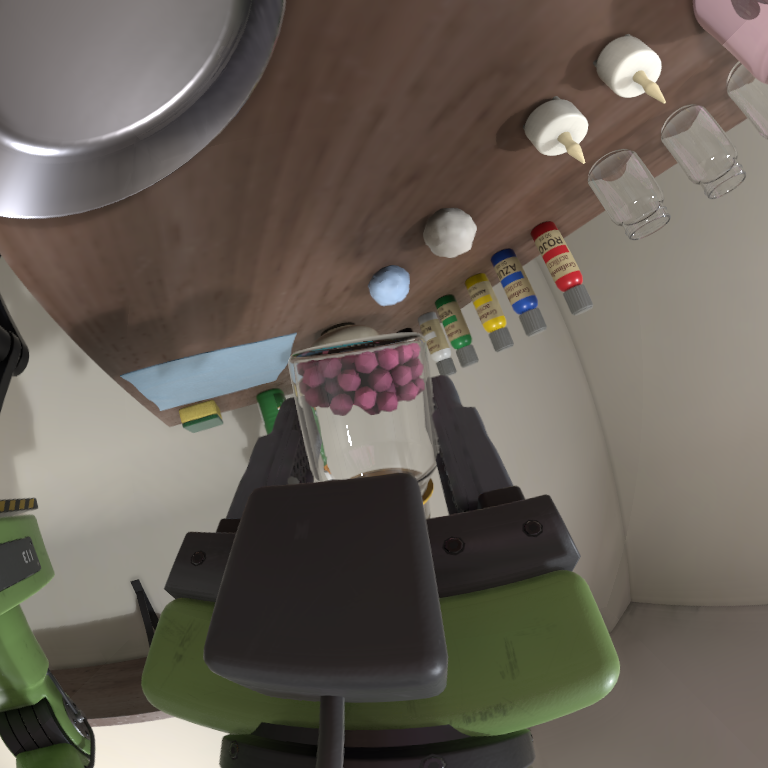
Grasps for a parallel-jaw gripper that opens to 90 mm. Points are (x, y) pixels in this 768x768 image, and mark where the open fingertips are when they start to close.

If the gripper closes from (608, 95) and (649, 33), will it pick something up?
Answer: Yes

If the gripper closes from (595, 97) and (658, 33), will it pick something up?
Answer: Yes

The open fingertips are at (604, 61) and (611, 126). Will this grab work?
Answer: No

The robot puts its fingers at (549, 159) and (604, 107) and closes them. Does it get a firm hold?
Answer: No

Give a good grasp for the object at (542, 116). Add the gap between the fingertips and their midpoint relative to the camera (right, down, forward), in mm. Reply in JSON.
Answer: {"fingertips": [[517, 152], [591, 99]], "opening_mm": 57, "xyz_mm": [93, -142, 124]}

